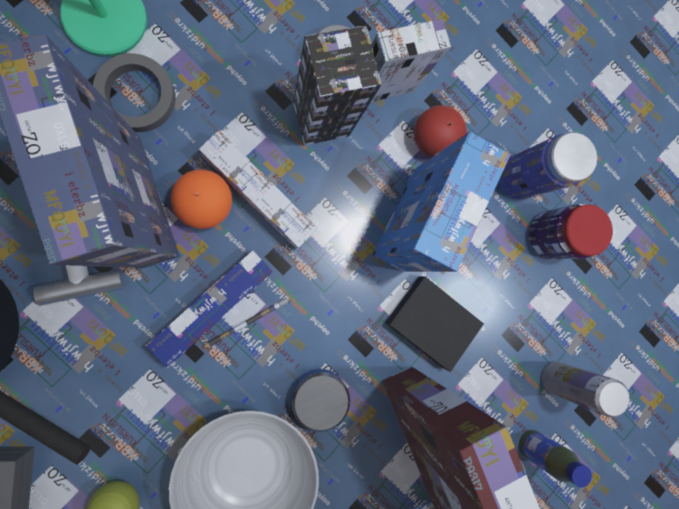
Query: How far away does the box @ [208, 309] sit from the point where this was shot?
1) 659 mm
2) 460 mm
Result: 1) 659 mm
Query: Estimate how far pixel [463, 336] lies from the can @ [587, 388] in the physical scene.
1) 356 mm
2) 180 mm
Result: 2) 180 mm
Query: Now find how far the jar @ [549, 166] is from the box @ [208, 309].
1) 233 mm
2) 509 mm
Result: 2) 509 mm
